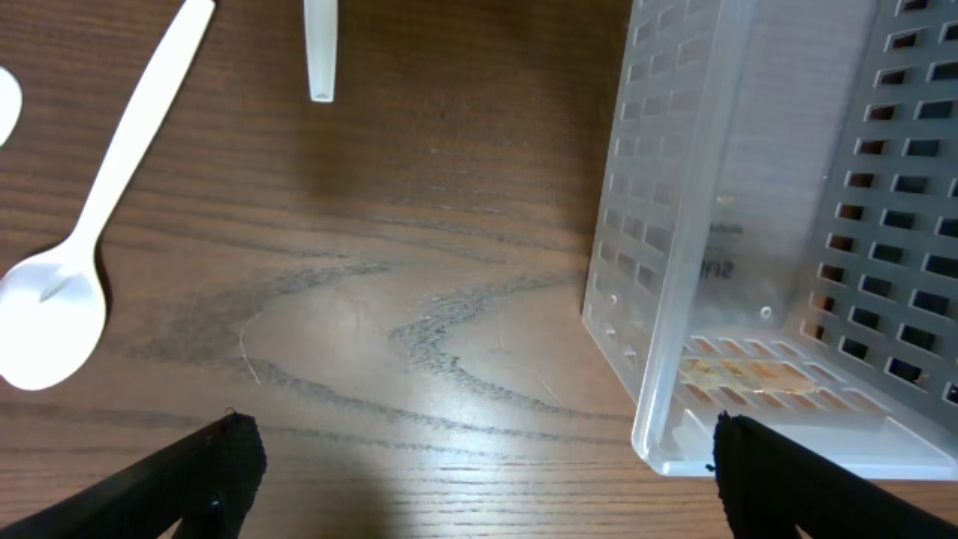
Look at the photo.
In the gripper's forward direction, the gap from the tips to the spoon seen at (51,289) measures 3.4 in.
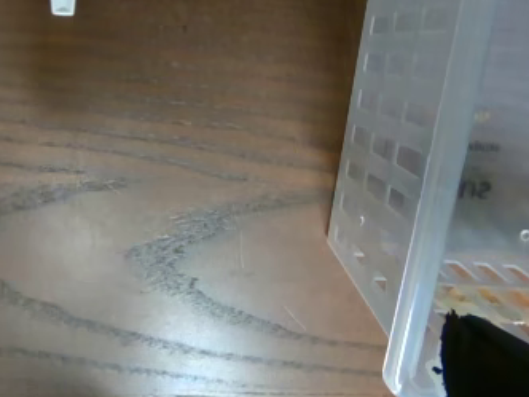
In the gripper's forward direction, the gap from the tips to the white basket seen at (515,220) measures 4.7 in.
